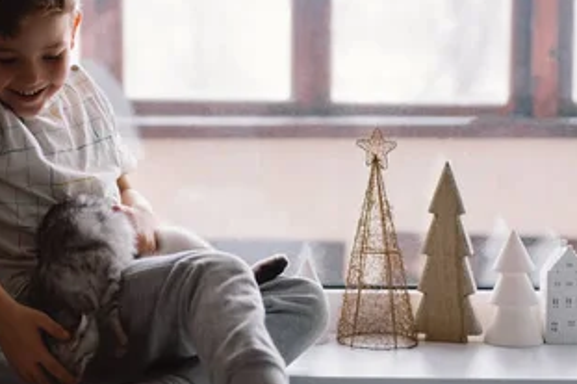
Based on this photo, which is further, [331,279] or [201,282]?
[331,279]

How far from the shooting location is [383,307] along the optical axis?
1863 mm

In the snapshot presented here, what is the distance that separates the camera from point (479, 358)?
5.87 feet

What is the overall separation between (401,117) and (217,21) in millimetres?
339

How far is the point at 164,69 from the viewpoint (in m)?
1.96

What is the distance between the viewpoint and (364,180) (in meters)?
1.96

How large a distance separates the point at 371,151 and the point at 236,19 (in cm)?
32

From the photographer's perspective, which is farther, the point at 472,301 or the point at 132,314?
the point at 472,301

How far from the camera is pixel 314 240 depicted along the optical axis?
1984 mm

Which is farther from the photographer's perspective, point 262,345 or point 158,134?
point 158,134

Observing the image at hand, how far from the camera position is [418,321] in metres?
1.89

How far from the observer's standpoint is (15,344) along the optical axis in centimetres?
151

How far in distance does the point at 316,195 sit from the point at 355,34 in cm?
27

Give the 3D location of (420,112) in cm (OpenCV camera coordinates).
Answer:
(22, -13, 197)

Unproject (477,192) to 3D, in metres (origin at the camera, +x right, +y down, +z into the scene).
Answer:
(0.31, 0.00, 1.97)

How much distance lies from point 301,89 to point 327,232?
9.4 inches

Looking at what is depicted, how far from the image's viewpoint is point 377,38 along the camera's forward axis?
6.40 feet

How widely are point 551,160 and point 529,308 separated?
26 cm

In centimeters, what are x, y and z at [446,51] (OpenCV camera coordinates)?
(26, -23, 196)

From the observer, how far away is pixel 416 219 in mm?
1981

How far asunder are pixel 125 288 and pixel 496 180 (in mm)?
701
